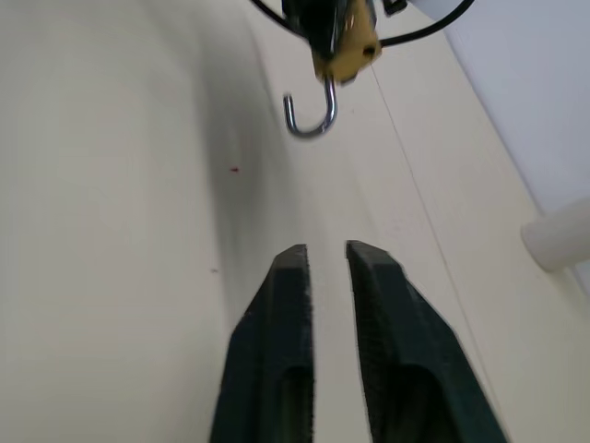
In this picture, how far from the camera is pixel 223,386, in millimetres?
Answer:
60 millimetres.
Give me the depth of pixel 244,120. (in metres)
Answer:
0.273 metres.
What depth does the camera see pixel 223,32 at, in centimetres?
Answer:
30.8 centimetres.
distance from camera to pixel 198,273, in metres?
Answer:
0.192 metres.
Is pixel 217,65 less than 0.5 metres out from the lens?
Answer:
Yes.
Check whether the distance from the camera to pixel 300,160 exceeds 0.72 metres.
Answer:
No.
